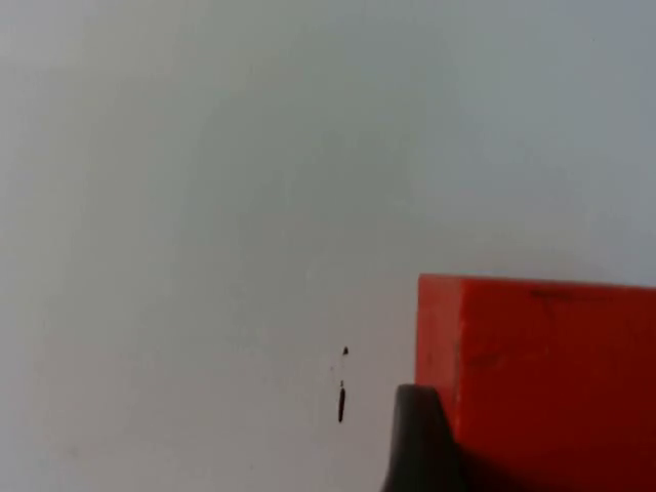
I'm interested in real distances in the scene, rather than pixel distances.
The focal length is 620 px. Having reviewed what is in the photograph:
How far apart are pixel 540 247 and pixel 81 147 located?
0.12 m

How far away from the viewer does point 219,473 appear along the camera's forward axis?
0.513 ft

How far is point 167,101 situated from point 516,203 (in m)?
0.09

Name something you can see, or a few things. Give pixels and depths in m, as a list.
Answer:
- red cube (543, 379): 0.094 m

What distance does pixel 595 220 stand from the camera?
0.15 metres

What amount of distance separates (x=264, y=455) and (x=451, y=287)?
0.250 ft

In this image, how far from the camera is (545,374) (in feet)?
0.31

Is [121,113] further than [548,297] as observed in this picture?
Yes

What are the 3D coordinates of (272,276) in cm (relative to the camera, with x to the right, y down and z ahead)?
(-1.4, 0.3, 15.7)

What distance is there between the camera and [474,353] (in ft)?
0.31

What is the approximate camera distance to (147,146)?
0.16 m

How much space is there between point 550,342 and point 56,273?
12.0cm

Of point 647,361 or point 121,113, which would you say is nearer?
point 647,361

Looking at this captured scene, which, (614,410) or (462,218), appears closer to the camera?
(614,410)

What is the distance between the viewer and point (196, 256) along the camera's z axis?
0.516 feet

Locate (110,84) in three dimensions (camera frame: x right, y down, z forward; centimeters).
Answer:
(-5.5, -4.5, 15.9)

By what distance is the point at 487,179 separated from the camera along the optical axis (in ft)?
0.51

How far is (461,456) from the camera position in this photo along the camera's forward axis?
0.308 feet
